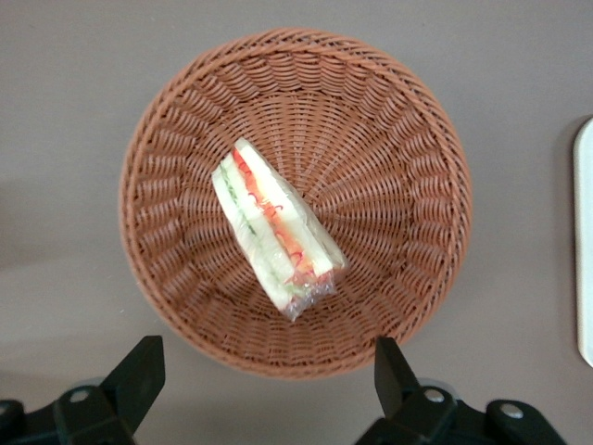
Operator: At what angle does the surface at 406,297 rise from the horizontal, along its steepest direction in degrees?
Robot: 57
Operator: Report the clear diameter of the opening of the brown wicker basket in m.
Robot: 0.276
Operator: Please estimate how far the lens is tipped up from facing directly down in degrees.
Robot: 10
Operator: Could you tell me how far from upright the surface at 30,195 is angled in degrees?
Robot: 90
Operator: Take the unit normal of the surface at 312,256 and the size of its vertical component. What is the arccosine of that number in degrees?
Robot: 21
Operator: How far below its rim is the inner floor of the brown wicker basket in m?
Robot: 0.051
